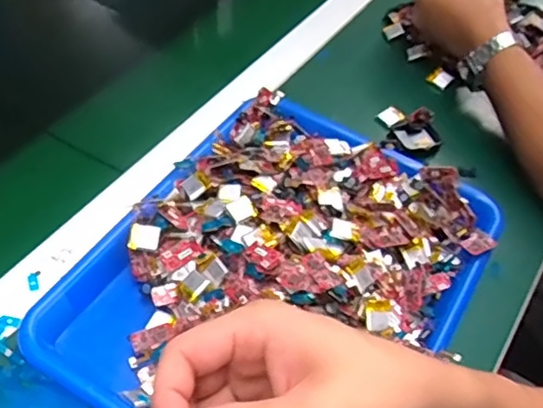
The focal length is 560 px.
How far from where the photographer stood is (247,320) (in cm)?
23.7

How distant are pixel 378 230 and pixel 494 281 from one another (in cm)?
11.3

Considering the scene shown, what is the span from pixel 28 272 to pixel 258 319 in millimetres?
249

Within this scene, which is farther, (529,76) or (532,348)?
(532,348)

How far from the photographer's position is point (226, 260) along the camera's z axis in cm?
39.8

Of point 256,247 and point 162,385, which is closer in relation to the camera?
point 162,385

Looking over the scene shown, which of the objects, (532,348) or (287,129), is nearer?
(287,129)

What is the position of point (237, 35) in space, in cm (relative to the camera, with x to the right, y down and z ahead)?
(-8.3, -36.8, 134.6)

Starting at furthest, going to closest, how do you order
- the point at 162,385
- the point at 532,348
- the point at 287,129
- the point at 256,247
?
the point at 532,348 > the point at 287,129 > the point at 256,247 > the point at 162,385

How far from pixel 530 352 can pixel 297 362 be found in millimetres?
601

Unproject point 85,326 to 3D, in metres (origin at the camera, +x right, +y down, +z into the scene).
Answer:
(-0.134, 0.088, 0.383)

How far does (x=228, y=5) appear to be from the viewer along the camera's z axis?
1.308 metres

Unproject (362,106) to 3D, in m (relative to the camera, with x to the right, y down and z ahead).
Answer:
(0.102, -0.107, 0.695)

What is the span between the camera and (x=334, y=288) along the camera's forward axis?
1.174 ft

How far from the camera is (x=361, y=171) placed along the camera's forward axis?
0.498m

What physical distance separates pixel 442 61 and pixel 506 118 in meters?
0.116

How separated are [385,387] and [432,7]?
0.483 m

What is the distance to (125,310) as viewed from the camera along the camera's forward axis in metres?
0.400

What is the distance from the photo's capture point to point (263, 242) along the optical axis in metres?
0.390

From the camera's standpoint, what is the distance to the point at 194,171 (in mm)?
463

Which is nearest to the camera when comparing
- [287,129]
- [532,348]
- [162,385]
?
[162,385]

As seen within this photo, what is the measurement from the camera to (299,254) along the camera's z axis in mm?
391

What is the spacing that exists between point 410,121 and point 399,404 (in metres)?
0.391
